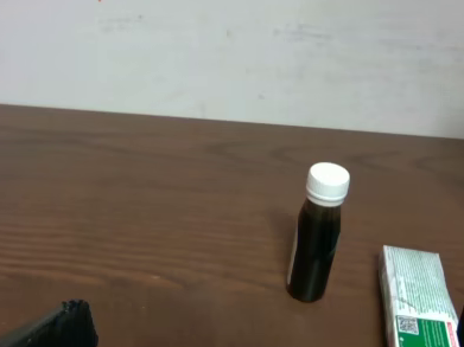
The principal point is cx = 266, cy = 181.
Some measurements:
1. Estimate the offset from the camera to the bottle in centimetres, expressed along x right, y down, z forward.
(3.7, 3.3, 28.1)
